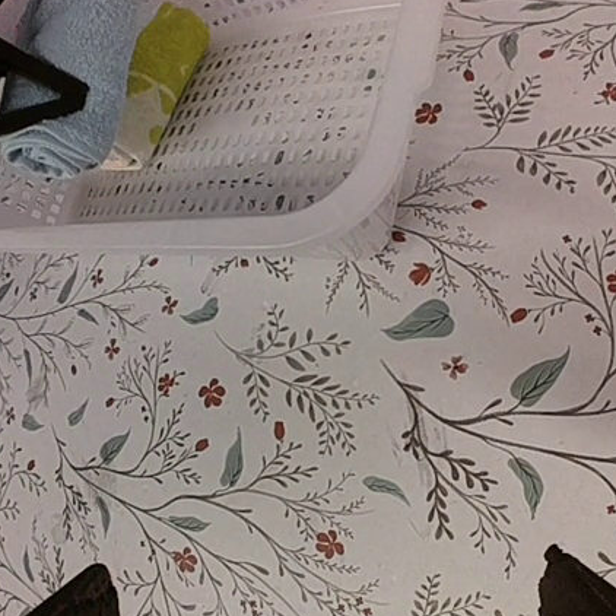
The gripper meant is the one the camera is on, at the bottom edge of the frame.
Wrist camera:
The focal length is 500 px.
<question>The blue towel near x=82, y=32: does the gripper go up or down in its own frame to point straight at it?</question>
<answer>up</answer>
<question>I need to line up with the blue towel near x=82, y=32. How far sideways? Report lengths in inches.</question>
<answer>5.5 inches to the left</answer>
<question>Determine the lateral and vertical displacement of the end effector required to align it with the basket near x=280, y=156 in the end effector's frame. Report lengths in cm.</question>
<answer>2.6 centimeters to the left / 6.5 centimeters up</answer>
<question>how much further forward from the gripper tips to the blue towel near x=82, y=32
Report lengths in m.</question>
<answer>about 0.217 meters</answer>
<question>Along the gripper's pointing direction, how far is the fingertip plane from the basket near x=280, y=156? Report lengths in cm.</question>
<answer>about 25.4 centimeters</answer>
